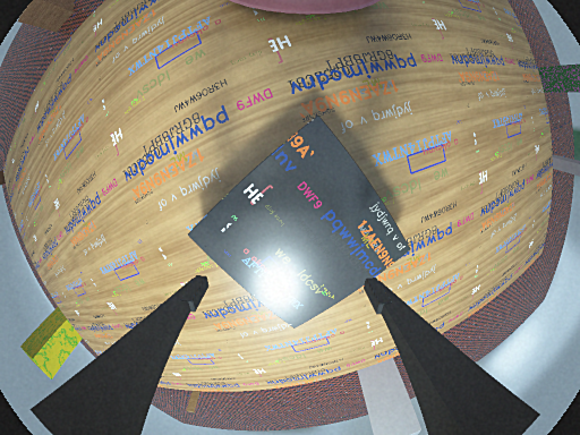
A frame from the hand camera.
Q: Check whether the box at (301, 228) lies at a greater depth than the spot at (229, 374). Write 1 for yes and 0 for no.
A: 0
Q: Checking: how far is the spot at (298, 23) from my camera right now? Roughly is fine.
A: The camera's distance to the spot at (298, 23) comes out to 130 millimeters.
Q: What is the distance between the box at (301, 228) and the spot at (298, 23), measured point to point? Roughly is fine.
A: A string stretched from the box at (301, 228) to the spot at (298, 23) would measure 182 millimeters.
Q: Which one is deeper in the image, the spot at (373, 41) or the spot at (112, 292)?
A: Checking the spot at (112, 292) against the spot at (373, 41), the farther from the camera turns out to be the spot at (112, 292).
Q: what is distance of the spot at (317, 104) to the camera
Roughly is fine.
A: The spot at (317, 104) appears at a camera distance of 156 millimeters.
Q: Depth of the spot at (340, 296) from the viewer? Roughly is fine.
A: From the viewpoint of this photo, the spot at (340, 296) is 173 millimeters away.
